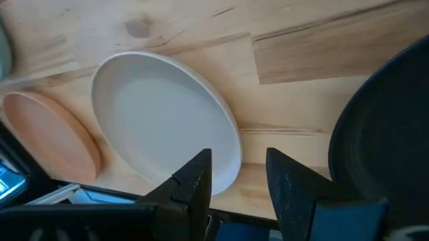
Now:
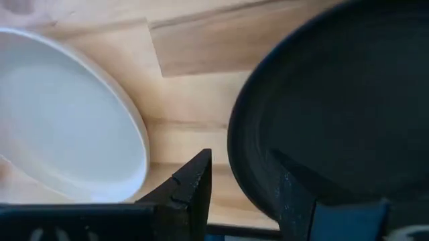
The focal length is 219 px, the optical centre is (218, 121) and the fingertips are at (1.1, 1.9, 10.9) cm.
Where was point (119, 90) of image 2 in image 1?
[218, 96]
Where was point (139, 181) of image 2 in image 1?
[230, 179]
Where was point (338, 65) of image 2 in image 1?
out of view
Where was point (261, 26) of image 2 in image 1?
[375, 30]
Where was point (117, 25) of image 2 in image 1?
[221, 40]
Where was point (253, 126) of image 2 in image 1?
[354, 131]
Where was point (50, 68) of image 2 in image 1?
[158, 80]
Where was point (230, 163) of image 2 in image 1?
[329, 166]
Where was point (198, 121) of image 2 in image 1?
[293, 126]
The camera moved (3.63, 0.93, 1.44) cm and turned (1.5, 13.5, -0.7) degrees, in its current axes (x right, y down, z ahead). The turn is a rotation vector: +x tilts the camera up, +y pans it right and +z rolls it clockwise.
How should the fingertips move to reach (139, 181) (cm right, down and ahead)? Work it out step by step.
Same point in image 1: (230, 179)
Lens distortion: small
With the camera's turn undone = (230, 179) rotated by (-1.5, -13.5, 0.7) degrees = (177, 186)
Shift in x = 177 − 139 = 38 px
Pixels from centre = 177 − 218 = -41 px
Depth = (focal length × move right − pixels from centre × move ahead) ÷ shift = (219 × 3.63 − (-41) × 1.44) ÷ 38 = (794.97 − (-59.04)) ÷ 38 = 854.01 ÷ 38 = 22.5 cm
Right of the camera ≈ -8.2 cm
Down from the camera ≈ 6.3 cm
From the fingertips = (right, down, depth) − fingertips = (-8.2, 6.3, 22.5) − (1.1, 1.9, 10.9) = (-9.3, 4.4, 11.6) cm
Would closing now pinch that exact spot? no
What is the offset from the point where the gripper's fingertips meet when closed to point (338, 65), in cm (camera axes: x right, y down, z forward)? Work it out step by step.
Same point in image 1: out of view, so can't triangulate
Depth by eye ≈ 13.6 cm
Right of the camera = (x − centre x) × depth ÷ focal length = (338 − 218) × 13.6 ÷ 219 = 7.5 cm
Down from the camera = (y − centre y) × depth ÷ focal length = (65 − 121) × 13.6 ÷ 219 = -3.5 cm
From the fingertips = (right, down, depth) − fingertips = (7.5, -3.5, 13.6) − (1.1, 1.9, 10.9) = (6.4, -5.4, 2.7) cm
Would closing now pinch that exact spot? no
